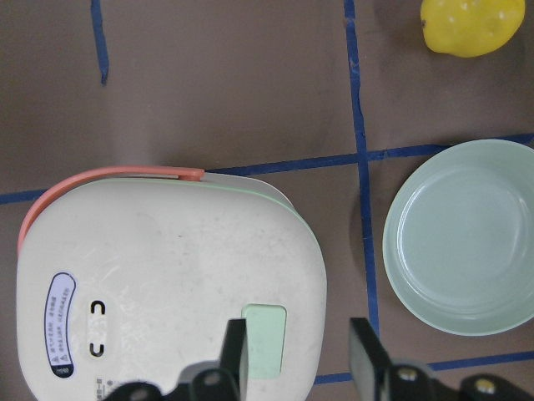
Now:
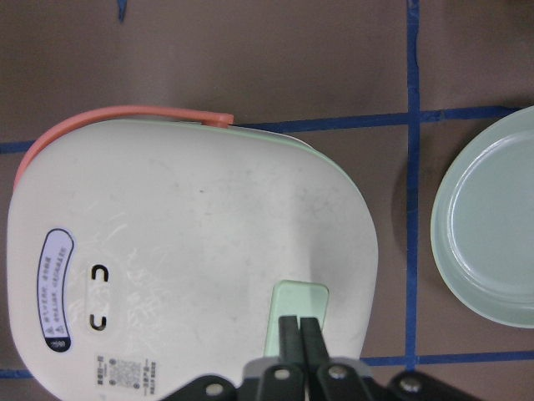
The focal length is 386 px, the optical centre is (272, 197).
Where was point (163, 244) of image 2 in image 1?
[150, 280]
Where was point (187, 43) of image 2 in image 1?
[163, 102]
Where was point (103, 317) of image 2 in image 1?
[101, 345]
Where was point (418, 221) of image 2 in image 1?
[373, 246]
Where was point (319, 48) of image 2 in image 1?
[277, 102]
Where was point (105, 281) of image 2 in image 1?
[102, 314]
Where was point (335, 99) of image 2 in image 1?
[294, 145]
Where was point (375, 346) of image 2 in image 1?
[344, 361]
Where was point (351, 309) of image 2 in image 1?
[306, 324]
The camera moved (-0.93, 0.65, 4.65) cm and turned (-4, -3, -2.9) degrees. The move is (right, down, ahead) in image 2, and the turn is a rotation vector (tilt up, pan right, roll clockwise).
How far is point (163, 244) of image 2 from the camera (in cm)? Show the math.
Match in image 1: (150, 280)
Lens distortion: small
With the camera's turn undone = (150, 280) rotated by (4, 3, 2.9) degrees = (170, 246)
Parallax in x = 170 - 163 = 7 px, too small to triangulate
Depth ≈ 17.5 cm
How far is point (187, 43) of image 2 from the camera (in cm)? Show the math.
Match in image 1: (163, 102)
Lens distortion: small
With the camera's turn undone = (163, 102) rotated by (4, 3, 2.9) degrees = (188, 69)
Parallax in y = 69 - 43 = 26 px
Pixels from centre = 69 - 197 = -128 px
Depth = (focal length × move down - pixels from centre × move ahead) / parallax = (386 × 0.65 - (-128) × 4.65) / 26 = (250.9 - (-595.2)) / 26 = 846.1 / 26 = 32.5 cm
